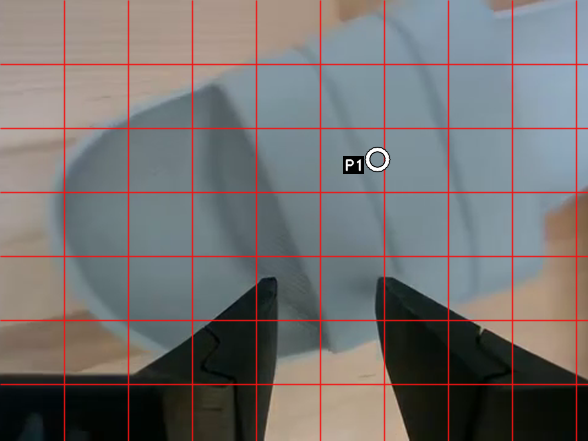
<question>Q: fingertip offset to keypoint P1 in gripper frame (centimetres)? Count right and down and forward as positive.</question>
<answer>(1.6, -3.5, 1.1)</answer>
